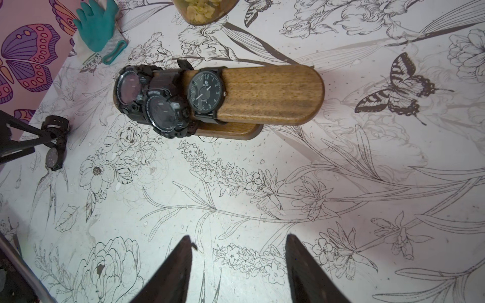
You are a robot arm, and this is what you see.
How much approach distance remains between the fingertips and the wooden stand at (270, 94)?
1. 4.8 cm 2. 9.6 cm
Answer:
2. 9.6 cm
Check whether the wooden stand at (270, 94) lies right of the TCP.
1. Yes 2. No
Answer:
1. Yes
